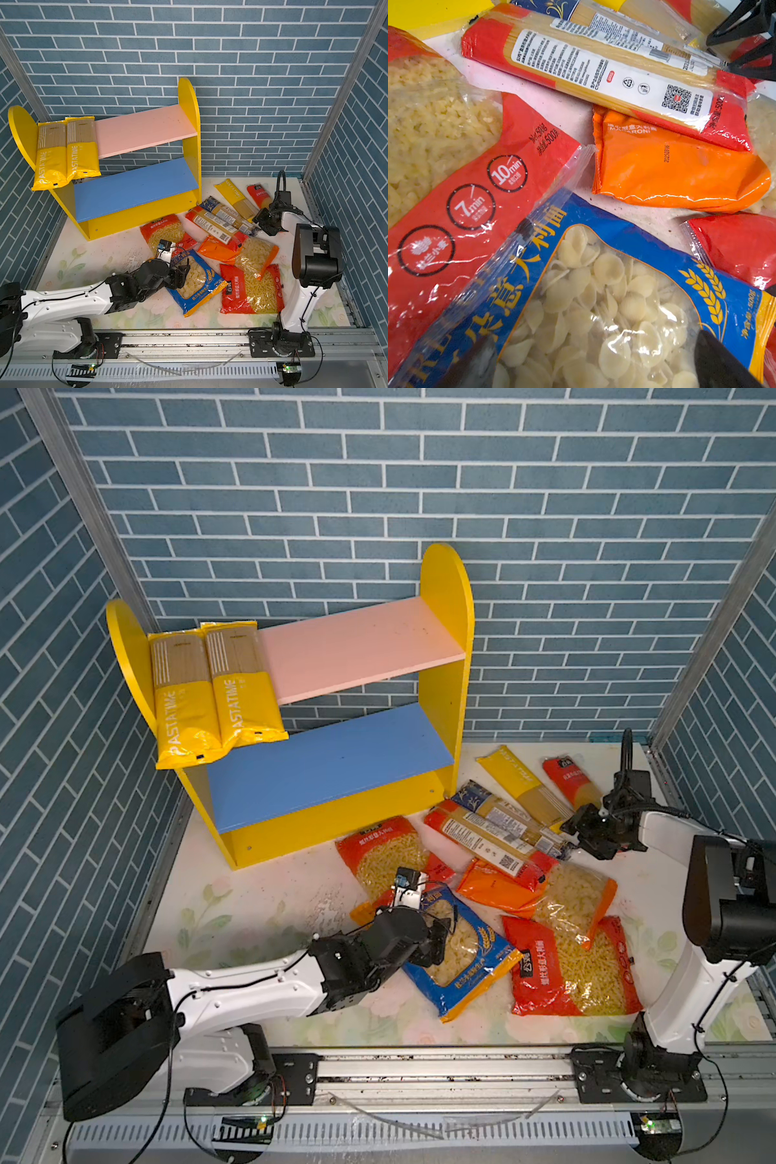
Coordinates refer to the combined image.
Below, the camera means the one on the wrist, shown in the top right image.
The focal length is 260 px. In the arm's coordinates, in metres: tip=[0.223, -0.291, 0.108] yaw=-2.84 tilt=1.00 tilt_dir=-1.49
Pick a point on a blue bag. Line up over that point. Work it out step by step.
Blue bag: pixel (606, 281)
Going straight down, the gripper lands at: (558, 345)
Offset right in the picture ≈ 0.030 m
Offset up in the picture ≈ 0.034 m
Picture right, in the arm's axes = (cos(yaw), sin(yaw)) = (cos(-2.84), sin(-2.84)) = (-0.955, -0.297)
Picture up, in the arm's axes = (-sin(yaw), cos(yaw)) = (0.297, -0.955)
Move = offset right × picture right + offset up × picture up = 0.030 × (-0.955, -0.297) + 0.034 × (0.297, -0.955) = (-0.019, -0.041) m
Goal = tip + move = (0.223, -0.291) + (-0.019, -0.041) = (0.204, -0.332) m
Length of the move = √((-0.019)² + (-0.041)²) = 0.045 m
Lined up before moving (within 0.02 m)? 0.045 ≥ 0.02, so no
